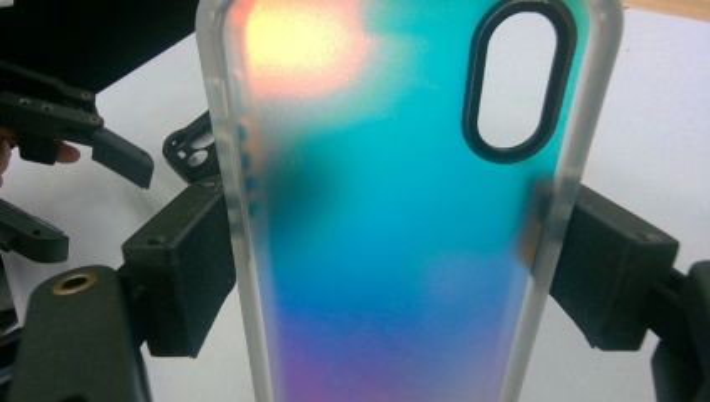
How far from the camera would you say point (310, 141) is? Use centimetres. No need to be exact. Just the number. 8
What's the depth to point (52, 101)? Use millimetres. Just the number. 224
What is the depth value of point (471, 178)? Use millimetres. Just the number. 80
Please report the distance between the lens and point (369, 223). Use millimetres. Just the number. 85
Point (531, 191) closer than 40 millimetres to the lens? no
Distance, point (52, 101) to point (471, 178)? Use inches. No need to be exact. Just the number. 10
